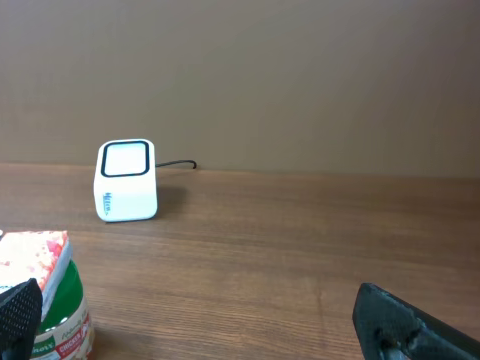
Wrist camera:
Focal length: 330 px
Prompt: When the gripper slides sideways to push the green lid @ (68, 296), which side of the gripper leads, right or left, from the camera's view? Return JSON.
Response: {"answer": "left"}

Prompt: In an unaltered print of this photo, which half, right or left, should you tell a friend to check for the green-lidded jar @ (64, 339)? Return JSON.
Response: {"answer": "left"}

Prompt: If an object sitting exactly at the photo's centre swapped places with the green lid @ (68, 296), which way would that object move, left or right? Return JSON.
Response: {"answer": "left"}

